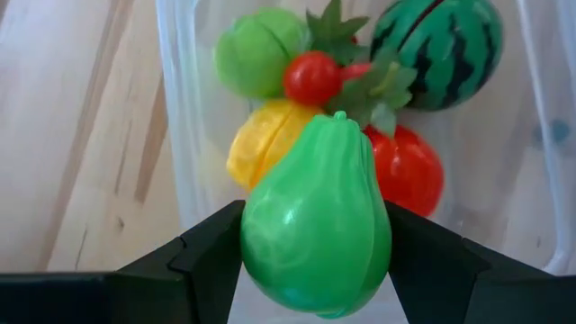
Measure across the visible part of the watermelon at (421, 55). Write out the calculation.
Actual size ≈ 5.8 cm
Opposite edges: (371, 55), (500, 55)
Size in the image = 500 − 371 = 129 px
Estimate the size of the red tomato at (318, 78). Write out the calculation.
Actual size ≈ 2.5 cm
Opposite edges: (283, 78), (340, 78)
Size in the image = 340 − 283 = 57 px
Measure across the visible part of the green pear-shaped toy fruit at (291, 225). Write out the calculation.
Actual size ≈ 4.1 cm
Opposite edges: (242, 237), (383, 203)
Size in the image = √((383 − 242)² + (237 − 203)²) = 145 px
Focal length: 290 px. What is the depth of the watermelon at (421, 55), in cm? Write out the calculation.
Distance = focal length × actual size / size in the image = 290 × 5.8 / 129 = 13.0 cm
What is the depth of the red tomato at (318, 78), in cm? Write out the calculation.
Distance = focal length × actual size / size in the image = 290 × 2.5 / 57 = 12.7 cm
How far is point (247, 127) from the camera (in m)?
0.138
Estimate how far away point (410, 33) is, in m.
0.132
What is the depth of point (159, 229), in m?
0.174
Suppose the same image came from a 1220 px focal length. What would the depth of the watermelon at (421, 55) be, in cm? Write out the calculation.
Distance = focal length × actual size / size in the image = 1220 × 5.8 / 129 = 54.9 cm
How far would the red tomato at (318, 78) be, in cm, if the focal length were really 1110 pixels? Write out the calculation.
Distance = focal length × actual size / size in the image = 1110 × 2.5 / 57 = 48.7 cm
